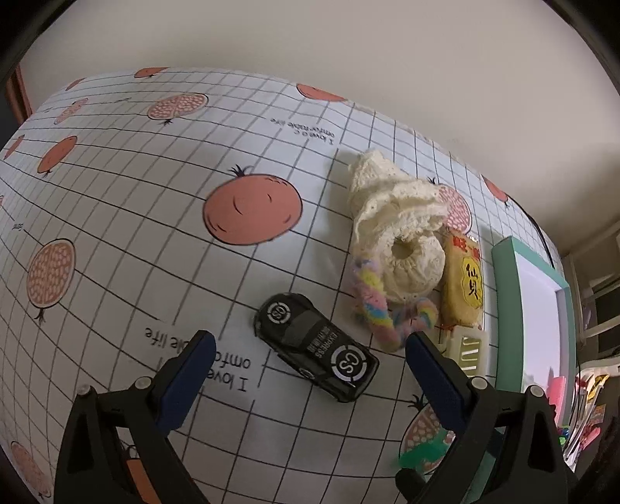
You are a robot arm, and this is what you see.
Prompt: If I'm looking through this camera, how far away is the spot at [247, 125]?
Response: 19.5 cm

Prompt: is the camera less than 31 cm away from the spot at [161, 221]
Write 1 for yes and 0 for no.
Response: 1

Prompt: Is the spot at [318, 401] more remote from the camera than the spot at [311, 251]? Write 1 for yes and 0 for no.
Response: 0

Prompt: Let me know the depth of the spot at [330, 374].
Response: 10.8 cm

